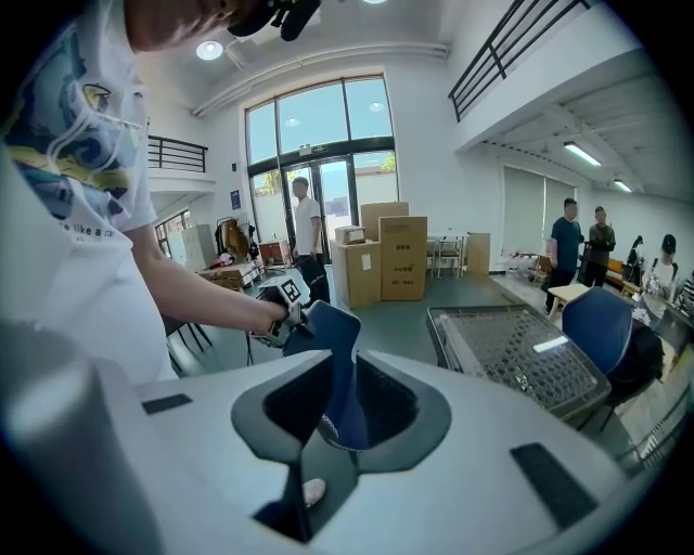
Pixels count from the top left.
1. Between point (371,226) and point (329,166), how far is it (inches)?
84.4 in
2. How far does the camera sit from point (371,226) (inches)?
101.3 in
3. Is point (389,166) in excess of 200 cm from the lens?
Yes
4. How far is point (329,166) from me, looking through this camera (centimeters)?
345.4 cm
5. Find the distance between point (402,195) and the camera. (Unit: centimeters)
318.5 cm
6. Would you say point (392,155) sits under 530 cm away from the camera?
Yes
